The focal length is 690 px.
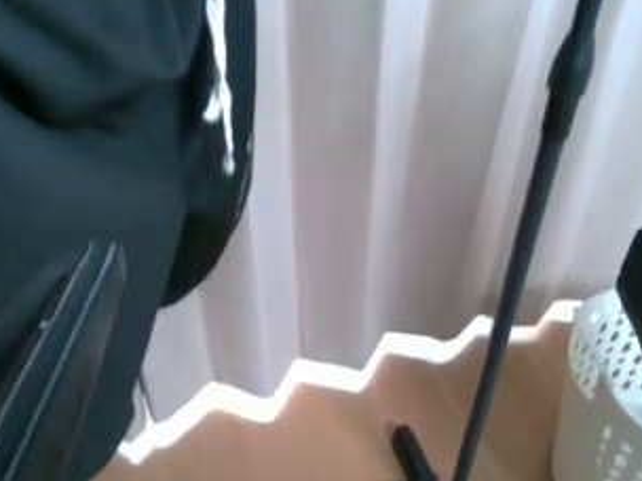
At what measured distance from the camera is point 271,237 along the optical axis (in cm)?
112.6

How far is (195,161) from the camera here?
561 mm

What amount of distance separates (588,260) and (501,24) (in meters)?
0.587

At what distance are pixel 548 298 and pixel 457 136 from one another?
1.615ft

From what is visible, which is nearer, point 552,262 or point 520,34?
point 520,34

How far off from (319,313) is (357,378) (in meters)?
0.189

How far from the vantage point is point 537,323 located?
1.477m

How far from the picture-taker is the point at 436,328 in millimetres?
1392

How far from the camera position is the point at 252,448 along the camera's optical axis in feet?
4.096

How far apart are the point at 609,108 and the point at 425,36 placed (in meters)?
0.378

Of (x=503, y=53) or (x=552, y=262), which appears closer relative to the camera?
(x=503, y=53)

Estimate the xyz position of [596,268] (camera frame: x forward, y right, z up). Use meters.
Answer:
(1.414, 0.568, -0.059)

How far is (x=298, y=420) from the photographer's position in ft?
4.267

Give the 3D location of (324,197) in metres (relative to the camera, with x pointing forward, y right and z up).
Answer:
(1.131, 0.006, 0.070)

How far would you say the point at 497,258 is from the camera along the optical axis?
131.8 centimetres

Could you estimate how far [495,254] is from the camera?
4.291 feet

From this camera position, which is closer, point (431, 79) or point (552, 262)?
point (431, 79)

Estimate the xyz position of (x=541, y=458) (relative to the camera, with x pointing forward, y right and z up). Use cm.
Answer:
(125.4, 41.2, -40.7)

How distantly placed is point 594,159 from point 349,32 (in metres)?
0.534

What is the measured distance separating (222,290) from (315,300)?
0.647 ft

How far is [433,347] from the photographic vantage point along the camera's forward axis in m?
1.439
